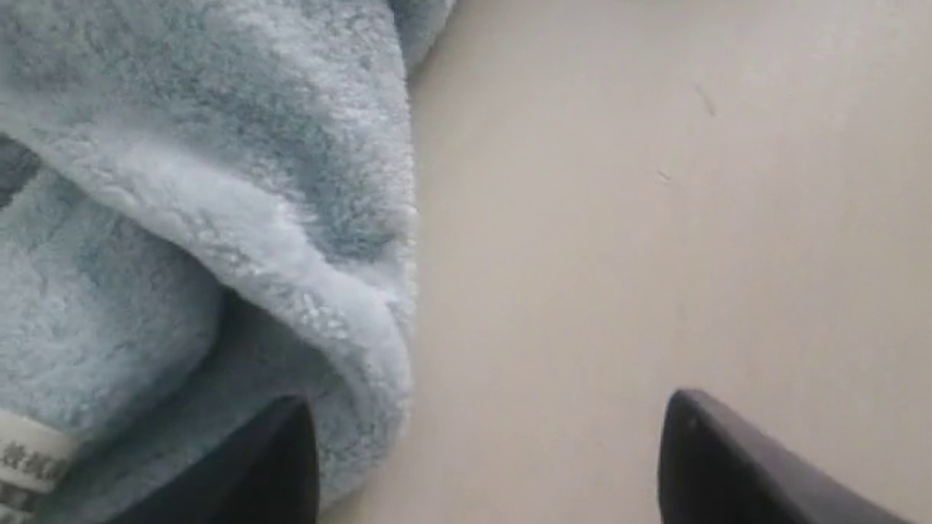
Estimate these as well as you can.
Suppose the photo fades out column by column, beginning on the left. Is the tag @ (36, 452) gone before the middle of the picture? yes
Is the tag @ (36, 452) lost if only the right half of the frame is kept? yes
